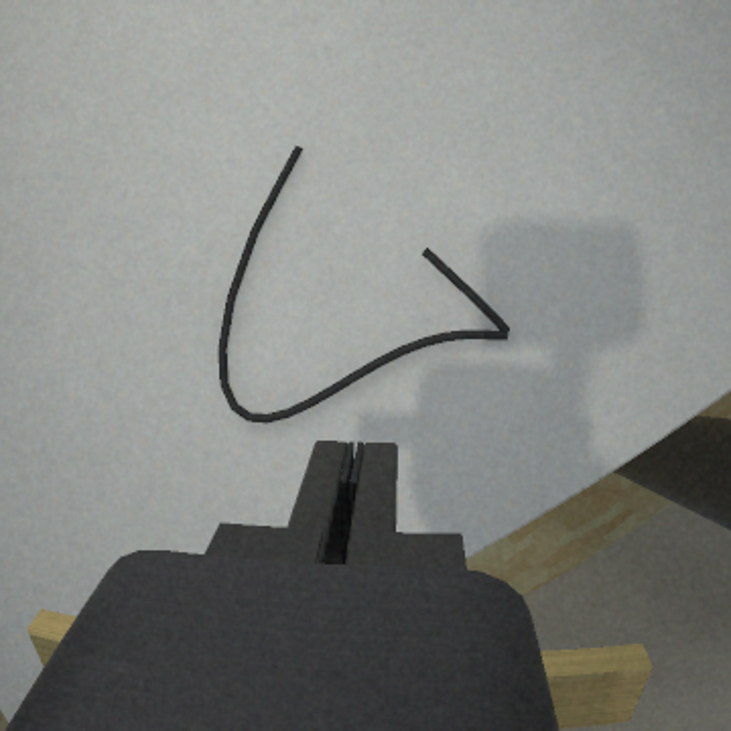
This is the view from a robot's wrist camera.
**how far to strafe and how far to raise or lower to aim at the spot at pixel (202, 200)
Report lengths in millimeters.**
Adjust 115 mm to the left and 58 mm up.

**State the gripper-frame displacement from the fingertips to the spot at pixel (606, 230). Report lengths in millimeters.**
126 mm to the right, 41 mm up and 214 mm forward in the gripper frame.

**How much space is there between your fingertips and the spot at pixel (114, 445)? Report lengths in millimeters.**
Estimated at 265 mm.

